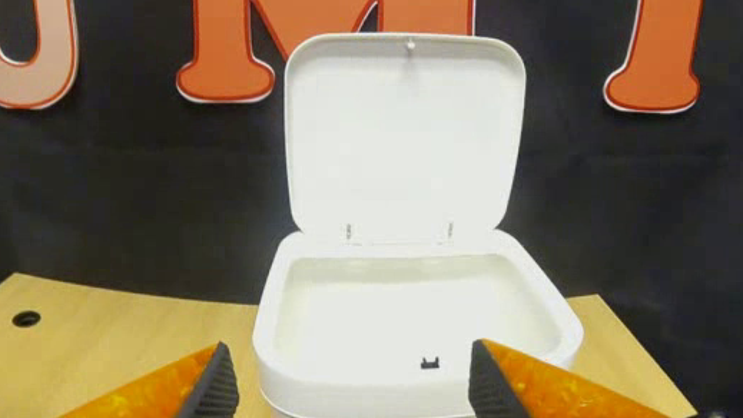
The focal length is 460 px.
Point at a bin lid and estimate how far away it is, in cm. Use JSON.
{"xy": [400, 98], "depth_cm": 35.6}
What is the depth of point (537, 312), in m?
0.279
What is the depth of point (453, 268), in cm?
38.7
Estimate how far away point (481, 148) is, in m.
0.367
